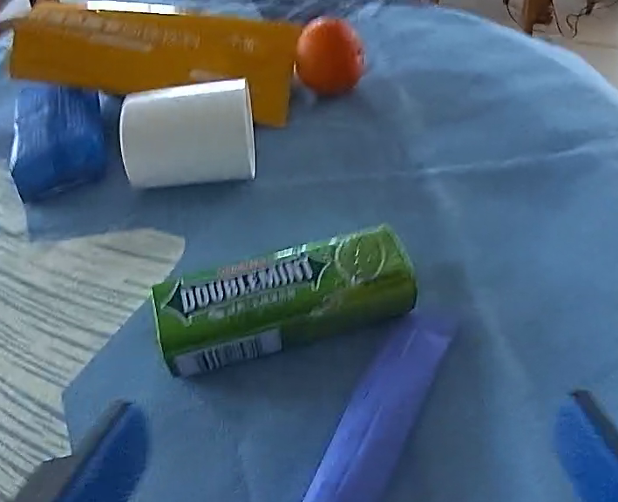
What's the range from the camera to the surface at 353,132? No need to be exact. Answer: around 0.24 m
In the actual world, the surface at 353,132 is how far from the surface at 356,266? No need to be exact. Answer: around 0.10 m
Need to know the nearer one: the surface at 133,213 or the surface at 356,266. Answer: the surface at 356,266
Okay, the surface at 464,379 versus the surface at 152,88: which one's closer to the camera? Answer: the surface at 464,379
